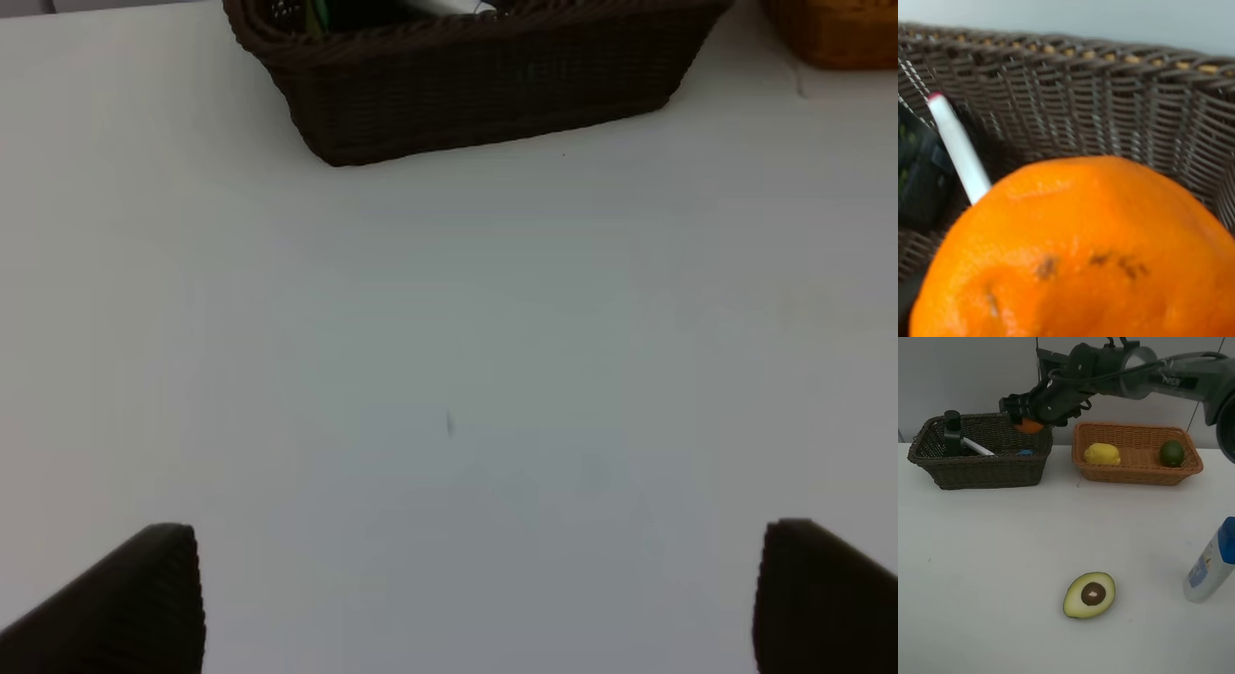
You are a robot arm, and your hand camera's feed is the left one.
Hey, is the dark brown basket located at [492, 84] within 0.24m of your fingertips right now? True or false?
false
